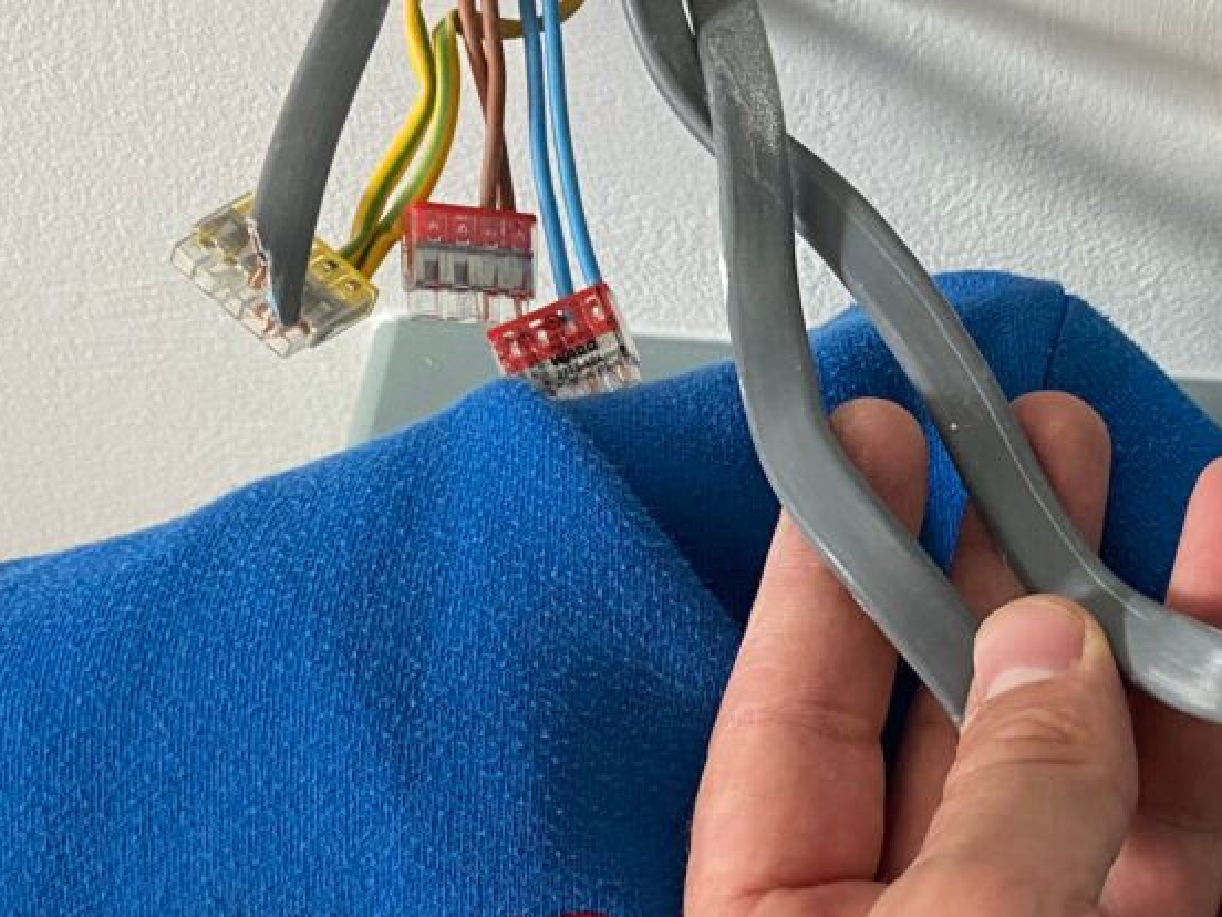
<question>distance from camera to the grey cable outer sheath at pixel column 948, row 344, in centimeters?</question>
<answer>33.6cm</answer>
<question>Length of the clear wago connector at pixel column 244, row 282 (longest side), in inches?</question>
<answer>1.0in</answer>
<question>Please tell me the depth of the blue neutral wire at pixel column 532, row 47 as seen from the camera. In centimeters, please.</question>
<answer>36.1cm</answer>
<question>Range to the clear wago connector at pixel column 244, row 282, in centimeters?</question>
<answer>36.2cm</answer>
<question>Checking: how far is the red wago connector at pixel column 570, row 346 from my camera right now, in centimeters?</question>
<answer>35.7cm</answer>
